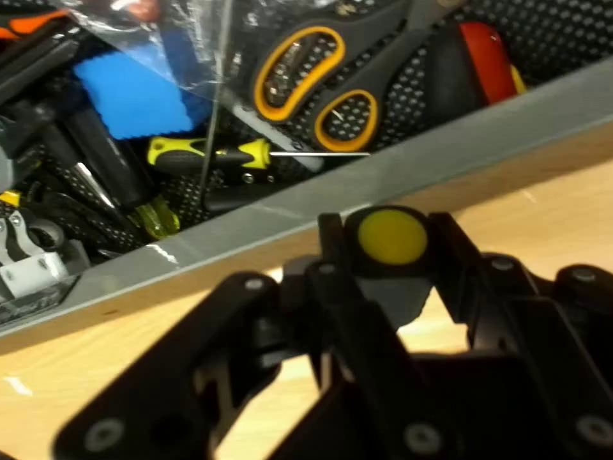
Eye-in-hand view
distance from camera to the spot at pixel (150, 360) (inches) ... 4
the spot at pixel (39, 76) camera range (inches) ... 12
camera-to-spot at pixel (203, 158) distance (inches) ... 13
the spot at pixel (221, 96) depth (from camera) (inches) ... 12
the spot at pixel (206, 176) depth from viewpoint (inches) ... 13
